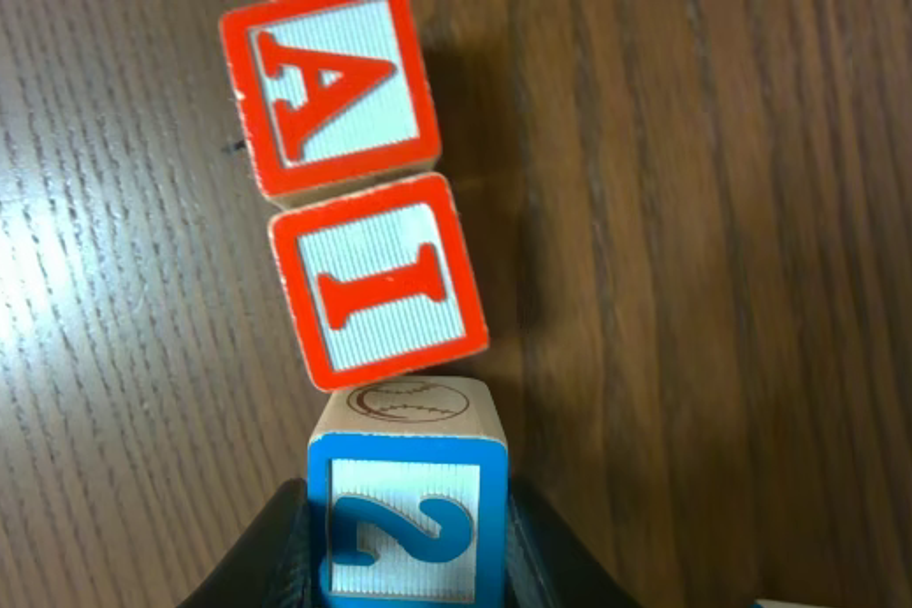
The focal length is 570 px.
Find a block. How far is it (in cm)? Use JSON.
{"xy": [408, 447], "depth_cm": 8.2}
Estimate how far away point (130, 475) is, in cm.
12.1
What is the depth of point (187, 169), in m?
0.12
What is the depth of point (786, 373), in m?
0.12
